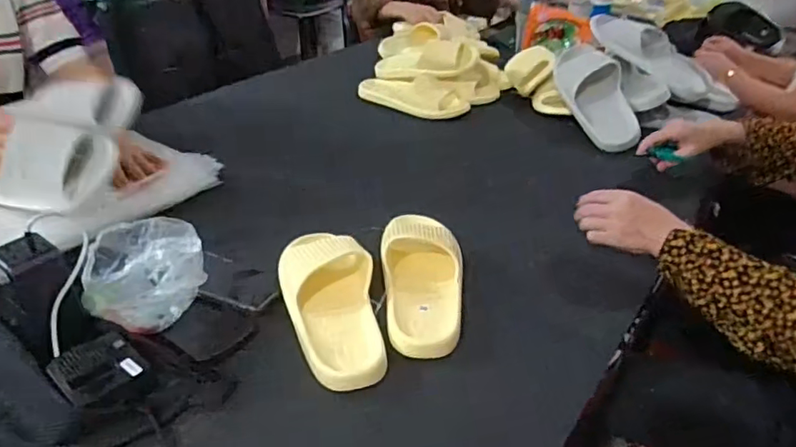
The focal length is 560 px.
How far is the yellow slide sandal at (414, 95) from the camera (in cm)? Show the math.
Endpoints: (365, 79), (467, 112)
Real size ~ 23.1 cm
Size in pixels = sqrt((467 - 365)**2 + (112 - 79)**2) = 107 px
Depth = focal length * real size / size in pixels = 560 * 23.1 / 107 = 120.9 cm
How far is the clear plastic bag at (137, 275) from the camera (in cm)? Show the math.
Endpoints: (81, 275), (207, 275)
Real size ~ 14.2 cm
Size in pixels = 207 - 81 = 126 px
Depth = focal length * real size / size in pixels = 560 * 14.2 / 126 = 63.1 cm
